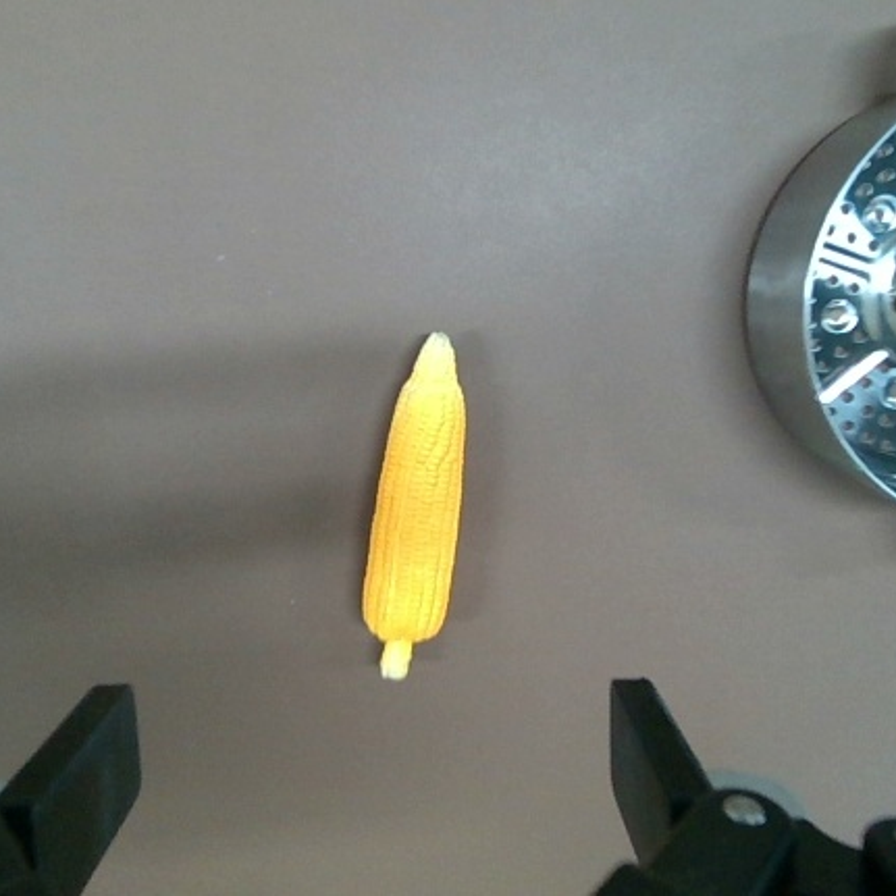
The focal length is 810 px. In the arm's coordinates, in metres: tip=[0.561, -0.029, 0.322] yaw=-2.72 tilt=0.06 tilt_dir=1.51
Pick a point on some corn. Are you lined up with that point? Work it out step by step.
Corn: pixel (416, 516)
Spot straight below the gripper: (418, 423)
Gap right in the image ≈ -0.002 m
Gap up in the image ≈ -0.053 m
Image right, in the arm's axes = (cos(yaw), sin(yaw)) = (cos(-2.72), sin(-2.72)) = (-0.912, -0.409)
Image up, in the arm's axes = (-sin(yaw), cos(yaw)) = (0.409, -0.912)
Move = gap right × image right + gap up × image up = -0.002 × (-0.912, -0.409) + (-0.053) × (0.409, -0.912) = (-0.020, 0.049) m
Goal = tip + move = (0.561, -0.029) + (-0.020, 0.049) = (0.541, 0.020) m
Length of the move = √((-0.020)² + 0.049²) = 0.053 m
Lined up (within 0.02 m)? 0.053 ≥ 0.02, so no
